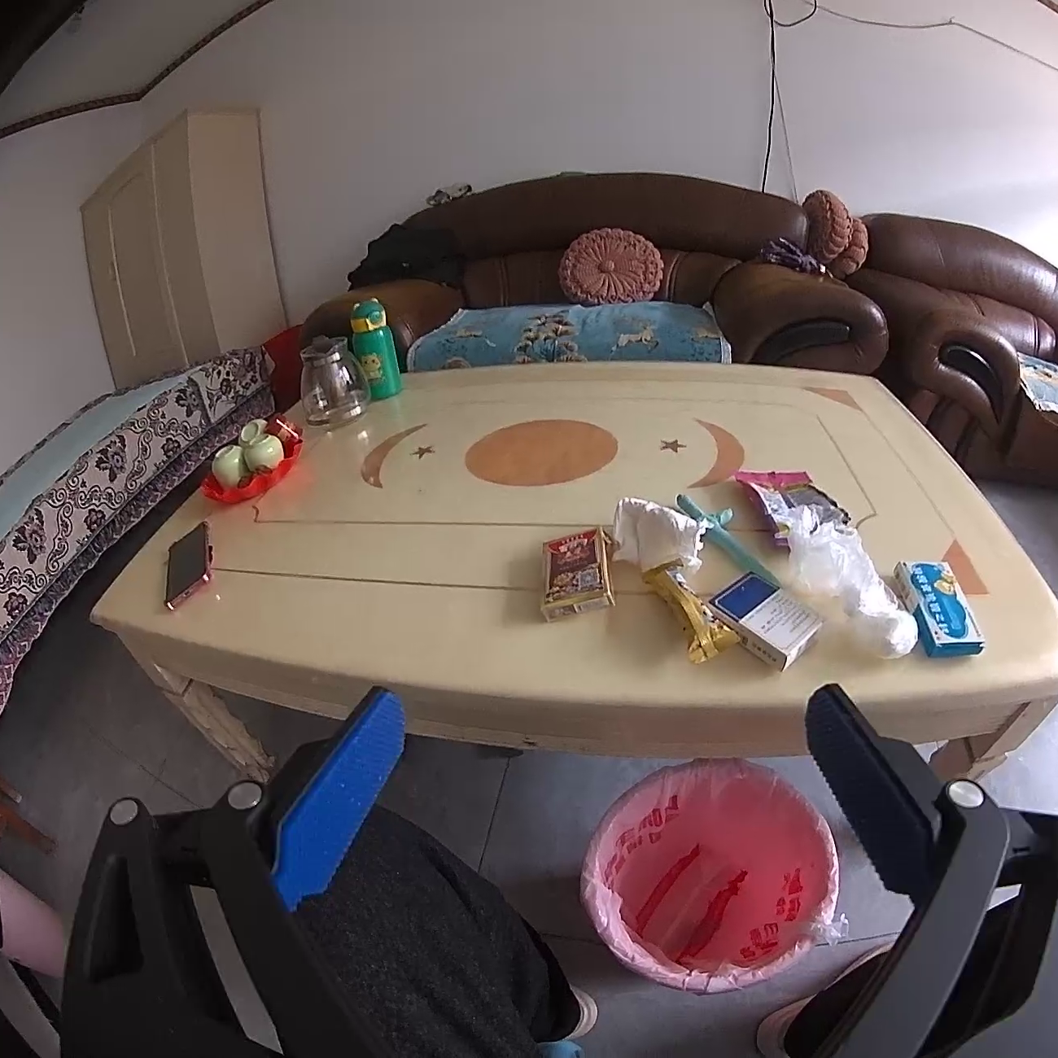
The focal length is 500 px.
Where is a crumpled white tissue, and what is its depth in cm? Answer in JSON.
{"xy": [656, 531], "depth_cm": 45.1}
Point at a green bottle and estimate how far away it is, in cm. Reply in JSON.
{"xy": [375, 351], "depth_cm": 83.1}
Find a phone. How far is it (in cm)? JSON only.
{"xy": [188, 564], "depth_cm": 48.2}
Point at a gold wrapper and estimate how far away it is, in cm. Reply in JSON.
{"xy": [691, 615], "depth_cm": 38.4}
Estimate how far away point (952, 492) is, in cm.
56.8
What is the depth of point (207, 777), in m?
0.74
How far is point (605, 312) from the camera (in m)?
1.42
